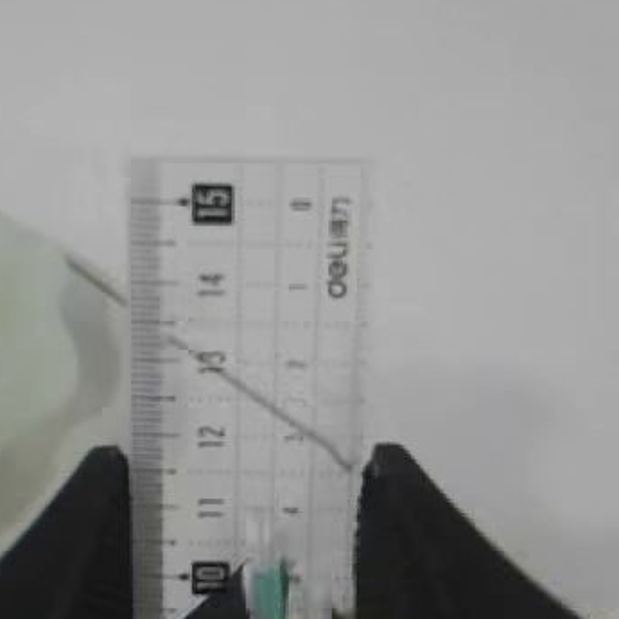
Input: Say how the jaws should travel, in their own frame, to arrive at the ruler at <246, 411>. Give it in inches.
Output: Roughly 0.0 inches right, 0.4 inches up and 0.1 inches back.
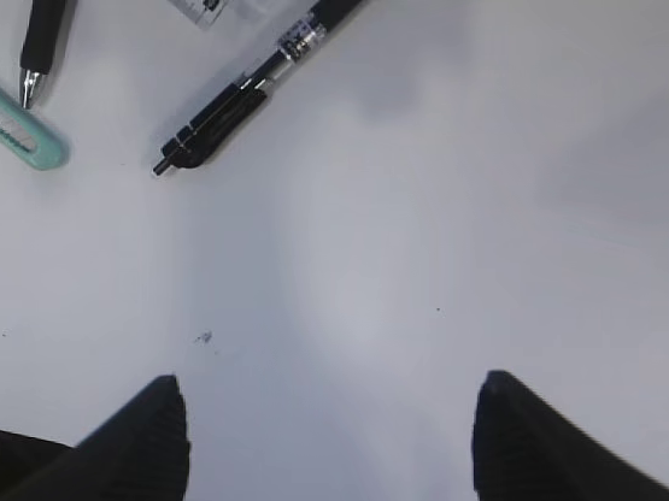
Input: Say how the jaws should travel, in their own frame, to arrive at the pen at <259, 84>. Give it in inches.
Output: Roughly 1.0 inches left, 1.6 inches up and 6.2 inches forward.
